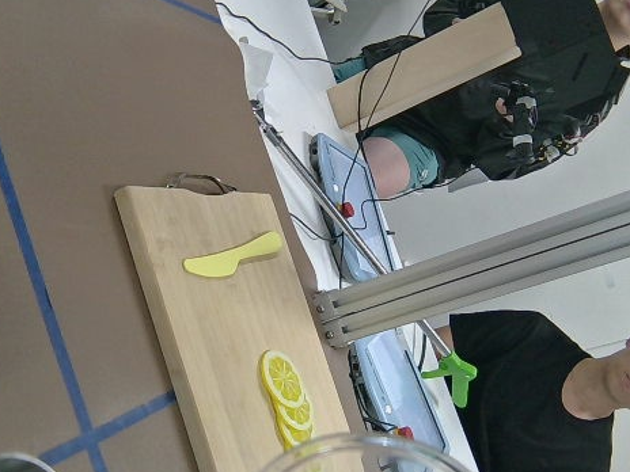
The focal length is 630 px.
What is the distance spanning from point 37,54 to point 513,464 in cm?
136.5

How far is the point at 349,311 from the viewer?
724mm

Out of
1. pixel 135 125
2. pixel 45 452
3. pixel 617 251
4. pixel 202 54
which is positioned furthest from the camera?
pixel 202 54

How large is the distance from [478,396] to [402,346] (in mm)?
425

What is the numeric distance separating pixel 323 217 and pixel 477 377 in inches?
25.31

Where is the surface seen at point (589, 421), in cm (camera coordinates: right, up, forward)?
(64.0, -43.2, 145.2)

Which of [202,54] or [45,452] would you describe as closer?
[45,452]

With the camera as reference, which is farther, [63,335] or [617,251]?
[617,251]

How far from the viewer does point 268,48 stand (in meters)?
1.195

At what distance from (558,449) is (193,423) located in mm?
1204

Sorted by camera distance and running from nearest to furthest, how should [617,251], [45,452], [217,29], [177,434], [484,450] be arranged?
[45,452] < [177,434] < [617,251] < [217,29] < [484,450]

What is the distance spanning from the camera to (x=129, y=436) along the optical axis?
0.436m

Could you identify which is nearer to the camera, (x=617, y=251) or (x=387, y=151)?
(x=617, y=251)

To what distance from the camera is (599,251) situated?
2.030ft

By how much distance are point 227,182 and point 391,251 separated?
0.733 metres

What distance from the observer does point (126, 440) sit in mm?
432

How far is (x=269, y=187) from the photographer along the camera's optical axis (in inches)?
29.72

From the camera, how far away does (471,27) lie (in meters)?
1.272

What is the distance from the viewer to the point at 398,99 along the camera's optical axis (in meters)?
1.341

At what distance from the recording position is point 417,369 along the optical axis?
119.5cm

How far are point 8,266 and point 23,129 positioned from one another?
110mm

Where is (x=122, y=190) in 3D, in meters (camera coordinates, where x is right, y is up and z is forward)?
(-0.154, 0.036, 0.505)

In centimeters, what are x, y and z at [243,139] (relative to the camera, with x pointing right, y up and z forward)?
(-8.4, 11.4, 74.3)
